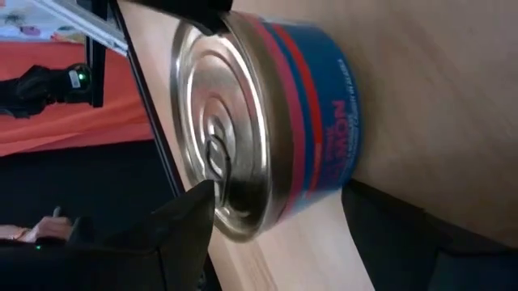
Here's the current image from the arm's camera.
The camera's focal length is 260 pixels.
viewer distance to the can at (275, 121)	0.077 m.
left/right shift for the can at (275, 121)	0.005 m left.
